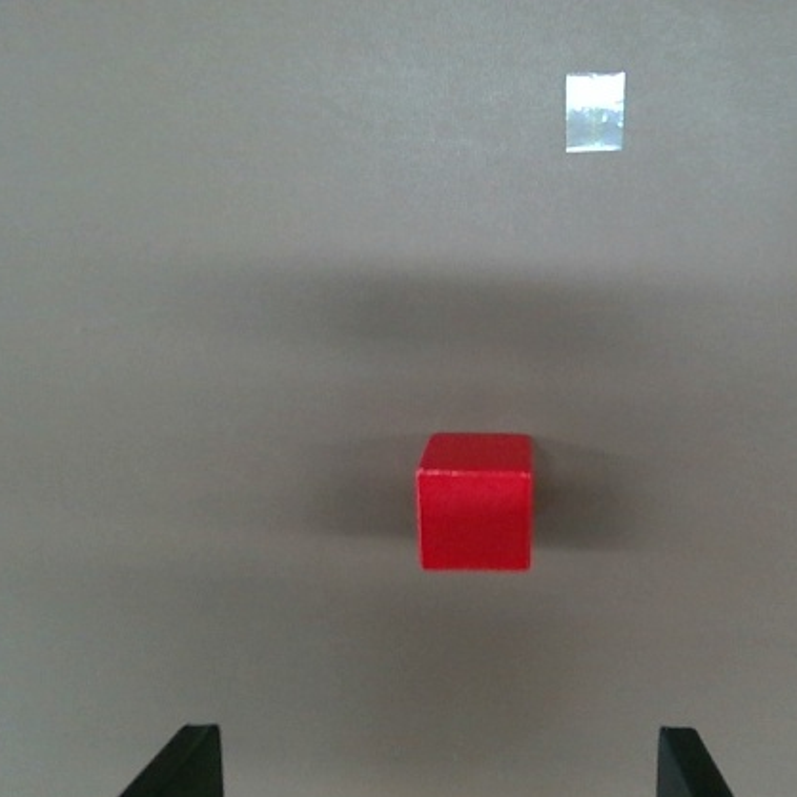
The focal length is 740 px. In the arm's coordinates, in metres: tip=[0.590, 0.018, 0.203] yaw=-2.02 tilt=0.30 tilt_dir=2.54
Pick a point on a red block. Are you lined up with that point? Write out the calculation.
Red block: at (475, 475)
Spot straight below the gripper: (479, 470)
Offset right in the picture ≈ -0.001 m
Offset up in the picture ≈ -0.002 m
Picture right, in the arm's axes = (cos(yaw), sin(yaw)) = (cos(-2.02), sin(-2.02)) = (-0.434, -0.901)
Picture up, in the arm's axes = (-sin(yaw), cos(yaw)) = (0.901, -0.434)
Move = offset right · picture right + offset up · picture up = -0.001 · (-0.434, -0.901) + (-0.002) · (0.901, -0.434) = (-0.001, 0.002) m
New position = tip + move = (0.590, 0.018) + (-0.001, 0.002) = (0.589, 0.020) m
Distance to move = √((-0.001)² + 0.002²) = 0.002 m
Lined up (within 0.02 m)? 0.002 < 0.02, so yes
